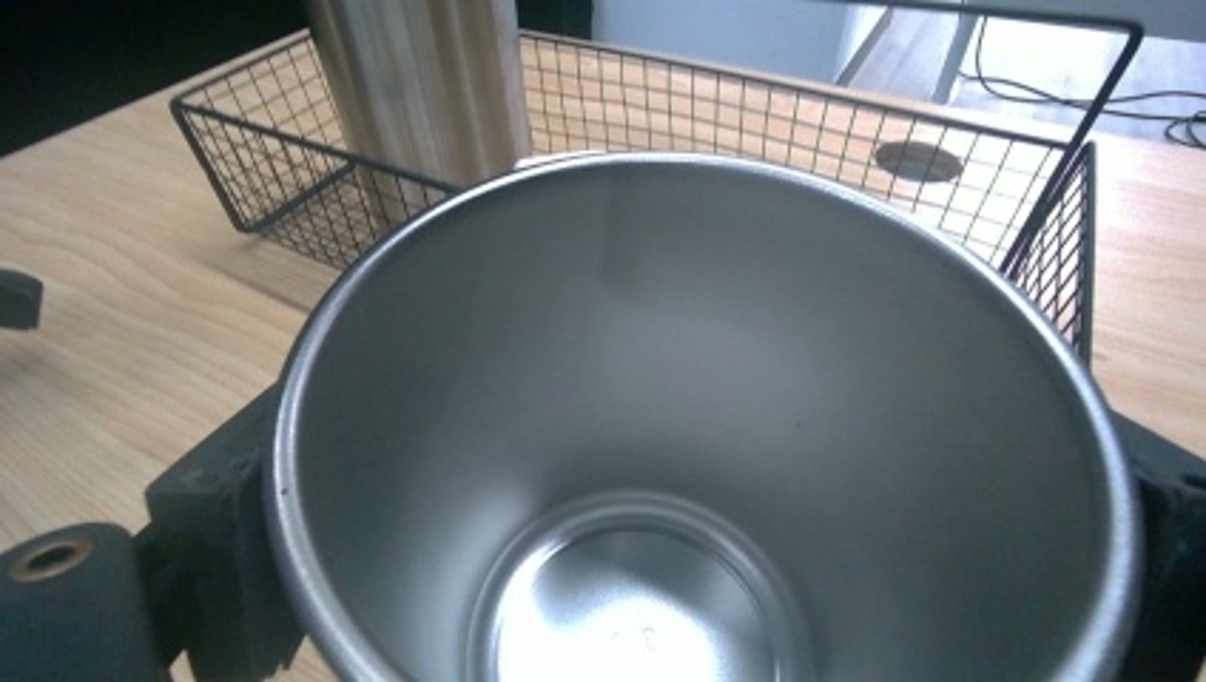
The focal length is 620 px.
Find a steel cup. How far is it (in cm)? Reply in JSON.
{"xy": [698, 427], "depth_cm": 12.3}
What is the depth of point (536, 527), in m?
0.126
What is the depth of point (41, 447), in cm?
25.1
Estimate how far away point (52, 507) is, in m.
0.231
